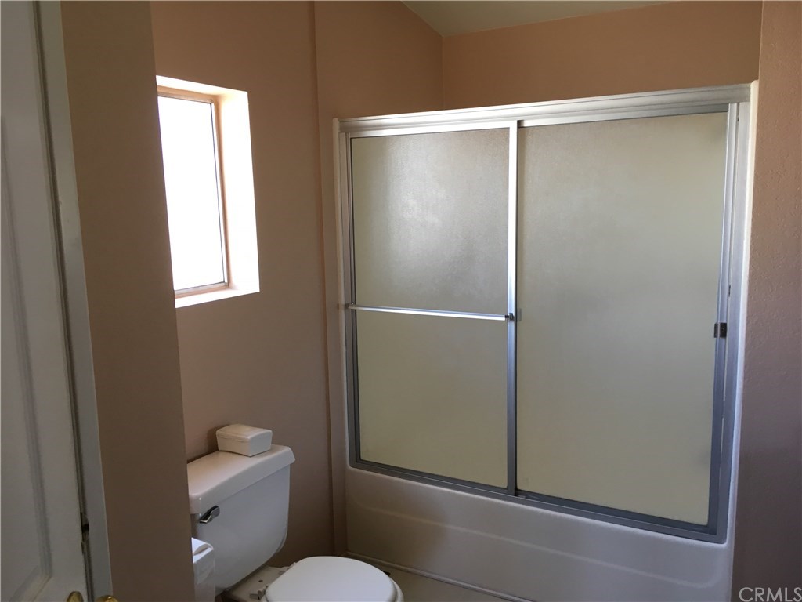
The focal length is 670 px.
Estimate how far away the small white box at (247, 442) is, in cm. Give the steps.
Endpoints: (215, 435), (272, 445)
Actual size ~ 18.9 cm
Apparent size = sqrt((272 - 215)**2 + (445 - 435)**2) = 58 px
Depth = focal length * actual size / apparent size = 670 * 18.9 / 58 = 218.3 cm
